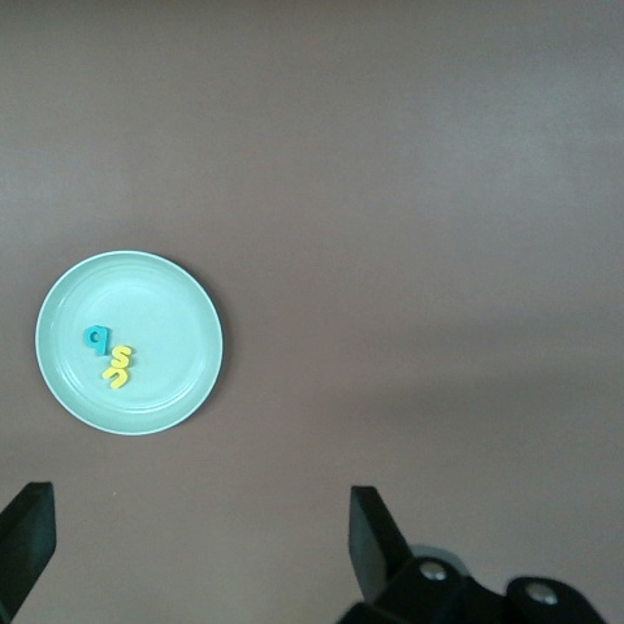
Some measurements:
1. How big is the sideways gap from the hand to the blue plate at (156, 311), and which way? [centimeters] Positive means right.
-7.6
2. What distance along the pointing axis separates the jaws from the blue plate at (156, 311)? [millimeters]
387
